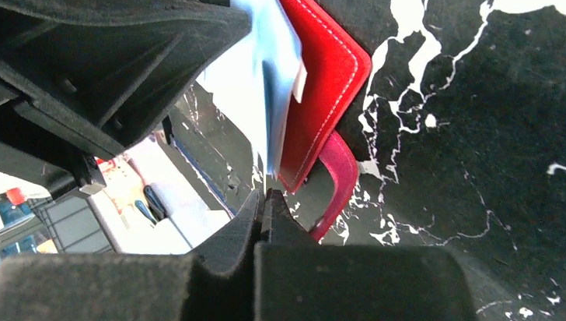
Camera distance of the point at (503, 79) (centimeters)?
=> 8.6 cm
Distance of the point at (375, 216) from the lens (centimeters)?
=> 15.5 cm
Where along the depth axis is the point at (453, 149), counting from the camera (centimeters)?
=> 10.7 cm
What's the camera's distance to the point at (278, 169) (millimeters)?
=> 183 mm
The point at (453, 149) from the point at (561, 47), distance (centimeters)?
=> 4.0 cm
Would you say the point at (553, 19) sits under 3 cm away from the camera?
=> Nope
